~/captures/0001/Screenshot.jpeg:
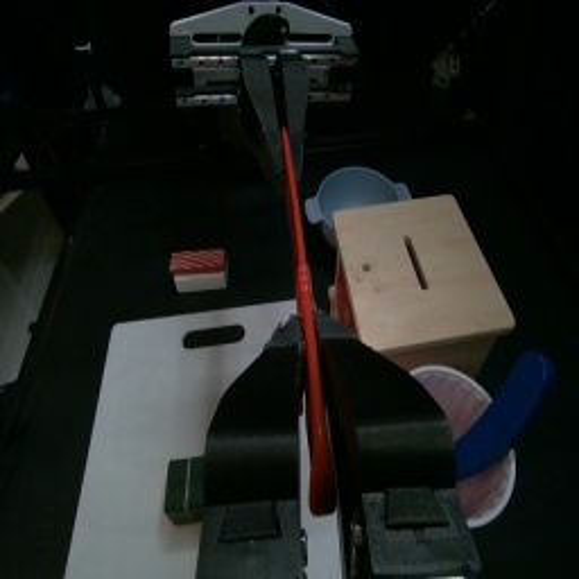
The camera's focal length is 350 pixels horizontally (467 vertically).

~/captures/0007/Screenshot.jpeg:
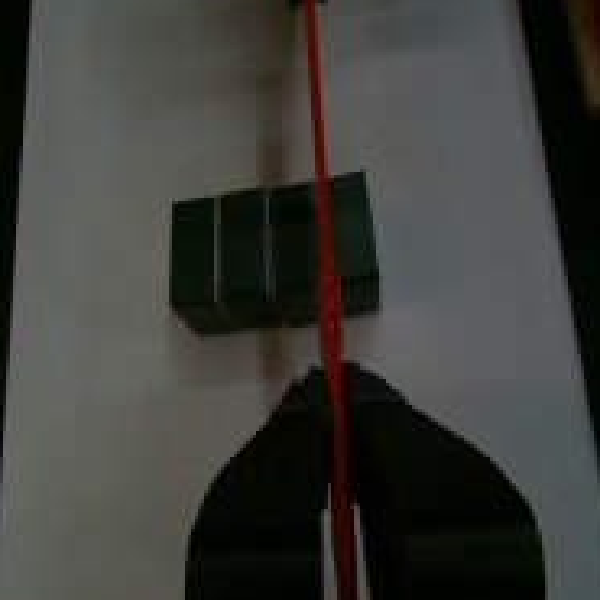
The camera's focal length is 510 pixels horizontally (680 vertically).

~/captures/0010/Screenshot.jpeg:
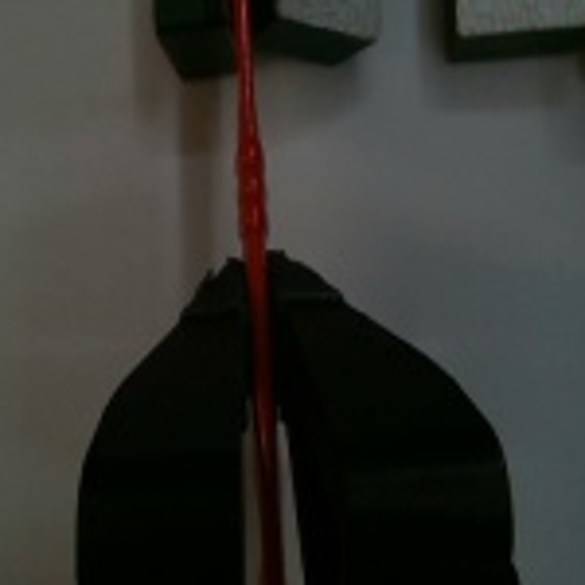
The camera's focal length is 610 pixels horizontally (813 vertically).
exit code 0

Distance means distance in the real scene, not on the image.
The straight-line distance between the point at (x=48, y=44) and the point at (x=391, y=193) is 11.9 cm.
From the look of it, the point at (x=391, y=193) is 18.9 cm from the camera.
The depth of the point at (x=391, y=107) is 18.9 cm.
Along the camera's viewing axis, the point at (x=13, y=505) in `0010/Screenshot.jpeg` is 19.3 cm out.
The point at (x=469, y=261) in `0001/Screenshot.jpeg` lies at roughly 34.8 cm from the camera.
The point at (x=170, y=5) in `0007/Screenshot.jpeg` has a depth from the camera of 30.6 cm.
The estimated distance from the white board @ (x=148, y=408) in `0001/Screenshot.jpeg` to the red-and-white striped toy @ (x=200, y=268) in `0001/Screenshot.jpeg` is 15.5 cm.
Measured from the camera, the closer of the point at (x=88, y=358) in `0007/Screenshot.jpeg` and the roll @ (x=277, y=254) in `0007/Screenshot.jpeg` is the roll @ (x=277, y=254) in `0007/Screenshot.jpeg`.
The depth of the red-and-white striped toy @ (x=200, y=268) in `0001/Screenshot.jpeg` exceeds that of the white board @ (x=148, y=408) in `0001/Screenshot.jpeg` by 7.9 cm.
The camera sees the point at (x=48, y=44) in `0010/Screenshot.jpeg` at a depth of 19.5 cm.
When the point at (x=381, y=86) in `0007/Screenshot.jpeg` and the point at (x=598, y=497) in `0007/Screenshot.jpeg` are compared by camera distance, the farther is the point at (x=381, y=86) in `0007/Screenshot.jpeg`.
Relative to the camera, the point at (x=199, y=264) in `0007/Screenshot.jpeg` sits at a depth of 22.3 cm.
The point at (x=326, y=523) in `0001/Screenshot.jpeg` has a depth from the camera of 34.8 cm.
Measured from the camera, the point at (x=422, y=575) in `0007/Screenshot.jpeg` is 6.9 cm away.
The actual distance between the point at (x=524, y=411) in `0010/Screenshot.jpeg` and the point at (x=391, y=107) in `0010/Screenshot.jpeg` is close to 7.7 cm.
